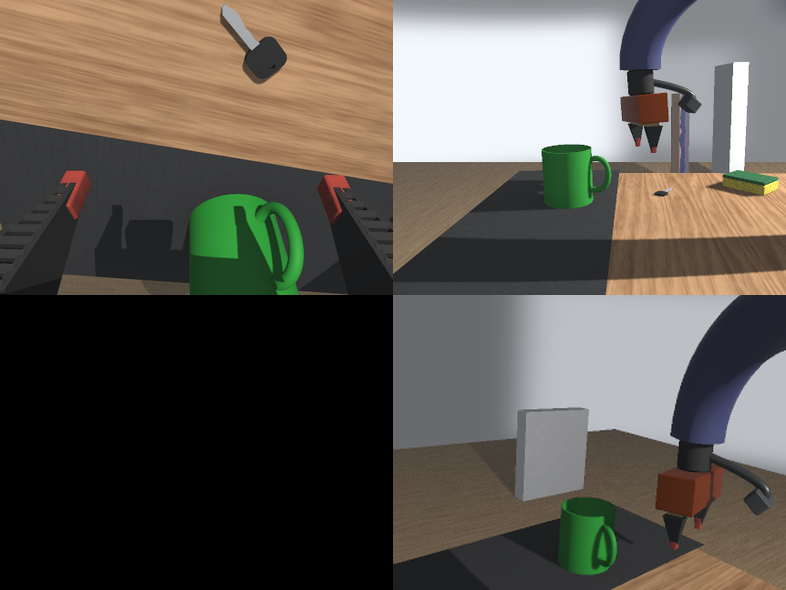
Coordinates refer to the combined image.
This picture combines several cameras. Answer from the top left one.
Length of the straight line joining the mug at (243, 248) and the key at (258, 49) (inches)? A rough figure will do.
6 inches.
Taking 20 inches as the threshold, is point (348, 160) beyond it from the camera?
No.
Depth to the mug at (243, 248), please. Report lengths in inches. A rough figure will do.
8 inches.
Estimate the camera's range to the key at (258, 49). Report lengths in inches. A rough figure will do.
6 inches.
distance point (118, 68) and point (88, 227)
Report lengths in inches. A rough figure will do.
7 inches.
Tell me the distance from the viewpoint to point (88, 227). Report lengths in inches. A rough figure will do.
11 inches.
